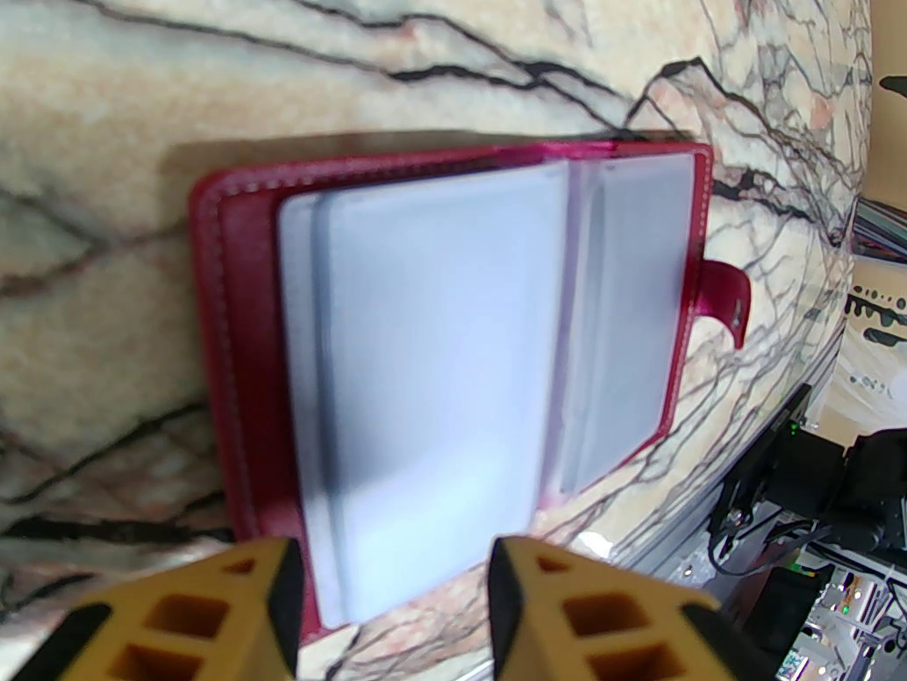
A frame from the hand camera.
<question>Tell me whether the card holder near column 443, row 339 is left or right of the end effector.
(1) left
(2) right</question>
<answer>2</answer>
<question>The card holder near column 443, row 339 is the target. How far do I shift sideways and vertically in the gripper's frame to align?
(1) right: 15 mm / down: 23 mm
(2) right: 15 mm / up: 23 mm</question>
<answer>2</answer>
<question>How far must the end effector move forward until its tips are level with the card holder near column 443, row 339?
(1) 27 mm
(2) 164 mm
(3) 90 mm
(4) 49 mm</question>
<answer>1</answer>
